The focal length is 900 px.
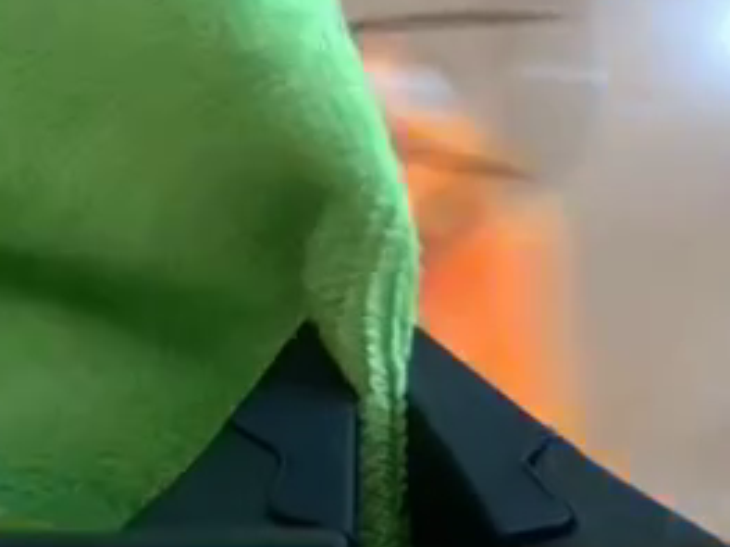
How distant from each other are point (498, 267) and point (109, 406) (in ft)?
0.666

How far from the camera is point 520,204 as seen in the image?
0.366m

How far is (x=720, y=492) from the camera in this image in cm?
50.1

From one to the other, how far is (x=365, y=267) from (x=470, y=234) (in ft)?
0.809

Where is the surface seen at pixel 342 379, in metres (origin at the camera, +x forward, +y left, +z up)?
(0.086, 0.002, -0.010)

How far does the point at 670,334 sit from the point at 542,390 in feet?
0.280

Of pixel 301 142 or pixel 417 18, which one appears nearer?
pixel 301 142

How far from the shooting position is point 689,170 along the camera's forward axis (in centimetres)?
43.1

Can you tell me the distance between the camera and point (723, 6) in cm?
42.2

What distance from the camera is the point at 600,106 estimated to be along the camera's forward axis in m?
0.387

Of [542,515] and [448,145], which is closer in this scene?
[542,515]

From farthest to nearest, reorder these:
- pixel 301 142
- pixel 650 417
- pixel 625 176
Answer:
1. pixel 650 417
2. pixel 625 176
3. pixel 301 142

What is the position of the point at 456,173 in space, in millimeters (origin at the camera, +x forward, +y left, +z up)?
(337, -33, 38)

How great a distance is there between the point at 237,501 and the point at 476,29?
0.985 feet

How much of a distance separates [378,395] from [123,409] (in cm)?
9.9

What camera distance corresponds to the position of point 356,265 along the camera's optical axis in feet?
0.327

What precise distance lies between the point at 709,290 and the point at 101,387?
358 mm

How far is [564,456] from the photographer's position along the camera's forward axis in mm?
72

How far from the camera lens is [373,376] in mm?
86

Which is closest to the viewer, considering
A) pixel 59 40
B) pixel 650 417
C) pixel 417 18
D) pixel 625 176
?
pixel 59 40

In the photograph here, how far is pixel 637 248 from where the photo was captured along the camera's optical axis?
421mm

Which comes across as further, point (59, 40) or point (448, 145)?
point (448, 145)

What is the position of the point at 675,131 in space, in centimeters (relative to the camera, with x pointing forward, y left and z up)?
(42.0, -14.1, 6.5)
